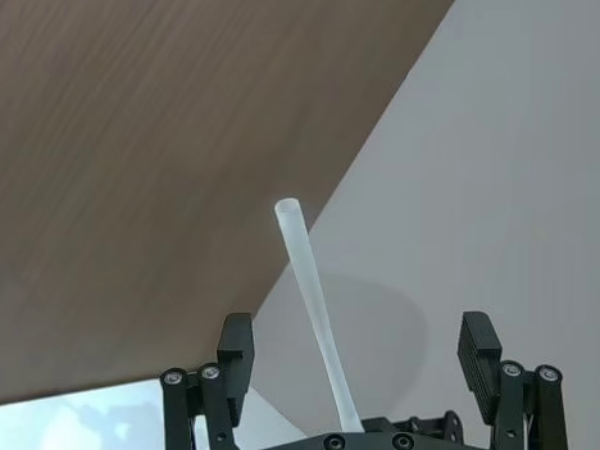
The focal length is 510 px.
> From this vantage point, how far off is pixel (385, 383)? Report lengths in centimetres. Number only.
74.7
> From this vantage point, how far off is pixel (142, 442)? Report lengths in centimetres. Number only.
55.2
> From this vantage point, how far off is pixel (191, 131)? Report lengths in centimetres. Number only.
47.8
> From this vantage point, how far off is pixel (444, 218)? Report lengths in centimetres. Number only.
71.4
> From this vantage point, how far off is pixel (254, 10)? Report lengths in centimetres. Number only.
45.4
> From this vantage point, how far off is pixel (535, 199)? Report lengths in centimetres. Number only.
65.7
